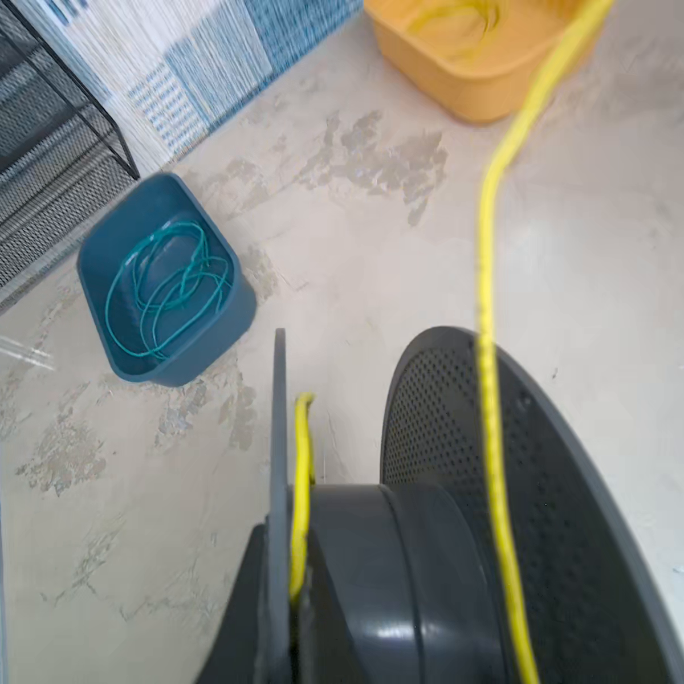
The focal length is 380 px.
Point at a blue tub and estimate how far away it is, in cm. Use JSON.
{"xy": [158, 203], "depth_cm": 50.3}
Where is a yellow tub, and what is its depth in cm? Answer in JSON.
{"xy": [466, 51], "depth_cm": 44.2}
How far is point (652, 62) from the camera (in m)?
0.35
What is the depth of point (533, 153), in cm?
36.6
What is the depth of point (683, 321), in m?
0.27
